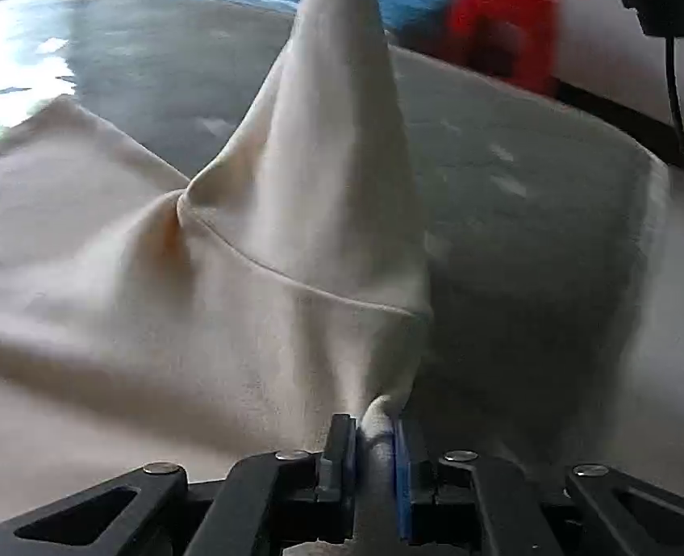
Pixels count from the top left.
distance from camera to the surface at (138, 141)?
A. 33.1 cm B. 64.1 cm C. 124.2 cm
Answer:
A.
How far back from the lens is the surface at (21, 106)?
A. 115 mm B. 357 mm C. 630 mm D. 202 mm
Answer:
B.
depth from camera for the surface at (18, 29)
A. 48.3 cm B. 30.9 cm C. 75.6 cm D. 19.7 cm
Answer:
A.
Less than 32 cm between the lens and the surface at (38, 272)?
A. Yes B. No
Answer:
A.
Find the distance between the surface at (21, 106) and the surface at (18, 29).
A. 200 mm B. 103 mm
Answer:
A.
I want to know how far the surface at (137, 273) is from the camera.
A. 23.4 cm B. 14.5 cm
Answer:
A.
